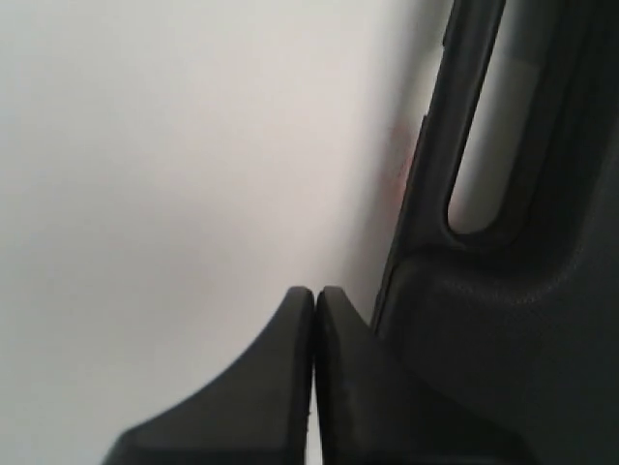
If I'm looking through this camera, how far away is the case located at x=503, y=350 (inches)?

roughly 6 inches

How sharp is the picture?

Rather soft and slightly blurry.

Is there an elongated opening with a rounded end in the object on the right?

Yes, there is.

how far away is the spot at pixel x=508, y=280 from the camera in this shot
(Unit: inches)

roughly 6 inches

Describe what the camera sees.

A black object with a handle-like bar and a long slot fills the right side, against a plain pale surface. Two dark gripper fingers reach up from the bottom edge, close together near the middle.

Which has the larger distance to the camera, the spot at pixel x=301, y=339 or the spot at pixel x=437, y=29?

the spot at pixel x=437, y=29

